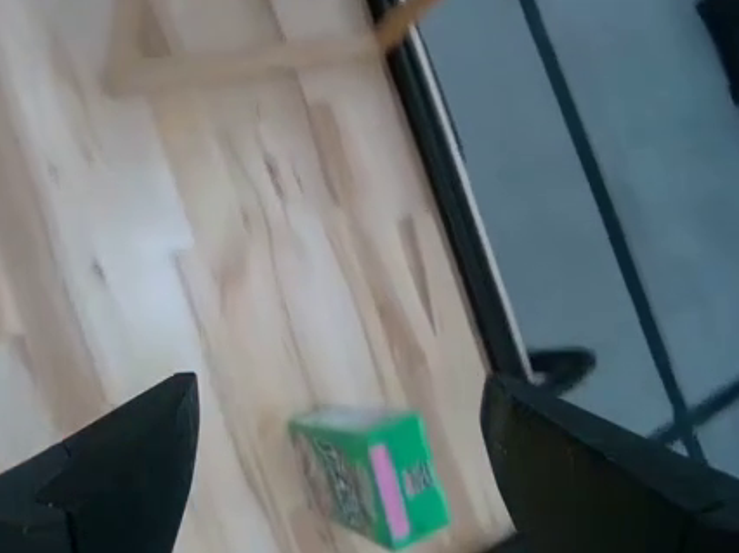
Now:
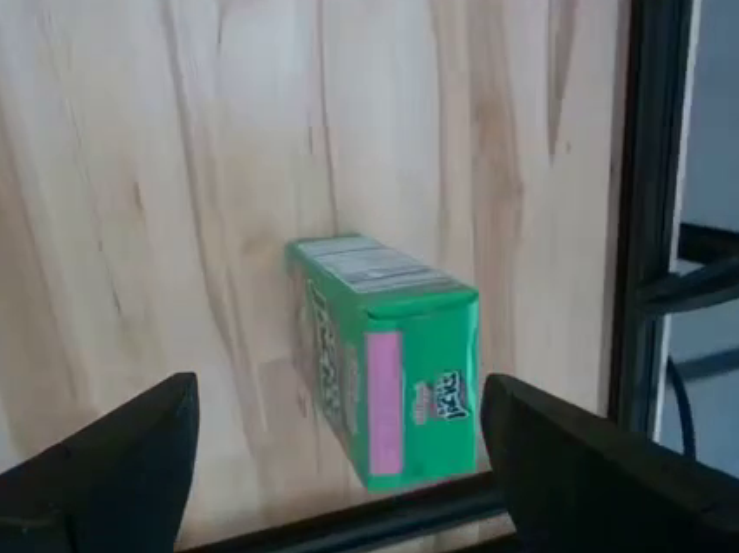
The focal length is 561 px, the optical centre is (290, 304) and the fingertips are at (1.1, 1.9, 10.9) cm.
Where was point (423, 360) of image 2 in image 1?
[402, 456]
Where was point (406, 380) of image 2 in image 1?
[397, 471]
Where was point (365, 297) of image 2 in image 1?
[358, 430]
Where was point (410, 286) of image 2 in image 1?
[379, 418]
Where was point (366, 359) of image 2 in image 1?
[371, 465]
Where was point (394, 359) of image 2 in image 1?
[387, 460]
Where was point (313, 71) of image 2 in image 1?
[279, 310]
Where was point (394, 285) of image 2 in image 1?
[370, 421]
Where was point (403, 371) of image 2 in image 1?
[393, 466]
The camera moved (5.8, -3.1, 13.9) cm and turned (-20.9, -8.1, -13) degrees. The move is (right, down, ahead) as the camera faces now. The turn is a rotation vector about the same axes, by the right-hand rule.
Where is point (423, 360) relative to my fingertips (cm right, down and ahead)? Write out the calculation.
Match in image 1: (402, 456)
Lens distortion: small
Without the rotation = (402, 456) rotated by (20.9, 8.1, 13) degrees = (467, 281)
Disparity in y = 281 − 360 = -79 px
Pixels from centre = 281 − 304 = -23 px
Depth = (focal length × move down − pixels from centre × move ahead) ÷ disparity = (561 × (-3.1) − (-23) × 13.9) ÷ (-79) = (-1739.1 − (-319.7)) ÷ (-79) = -1419.4 ÷ (-79) = 18.0 cm
Right of the camera = (x − centre x) × depth ÷ focal length = (423 − 290) × 18.0 ÷ 561 = 4.3 cm
Down from the camera = (y − centre y) × depth ÷ focal length = (360 − 304) × 18.0 ÷ 561 = 1.8 cm
From the fingertips = (right, down, depth) − fingertips = (4.3, 1.8, 18.0) − (1.1, 1.9, 10.9) = (3.2, -0.1, 7.1) cm
If I closed now, would that point be between the fingertips? no
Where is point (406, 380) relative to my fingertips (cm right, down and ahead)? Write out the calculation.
Match in image 1: (397, 471)
Lens distortion: small
Without the rotation = (397, 471) rotated by (20.9, 8.1, 13) degrees = (458, 293)
Disparity in y = 293 − 380 = -87 px
Pixels from centre = 293 − 304 = -11 px
Depth = (focal length × move down − pixels from centre × move ahead) ÷ disparity = (561 × (-3.1) − (-11) × 13.9) ÷ (-87) = (-1739.1 − (-152.9)) ÷ (-87) = -1586.2 ÷ (-87) = 18.2 cm
Right of the camera = (x − centre x) × depth ÷ focal length = (406 − 290) × 18.2 ÷ 561 = 3.8 cm
Down from the camera = (y − centre y) × depth ÷ focal length = (380 − 304) × 18.2 ÷ 561 = 2.5 cm
From the fingertips = (right, down, depth) − fingertips = (3.8, 2.5, 18.2) − (1.1, 1.9, 10.9) = (2.7, 0.6, 7.3) cm
If I closed now, would that point be between the fingertips? no
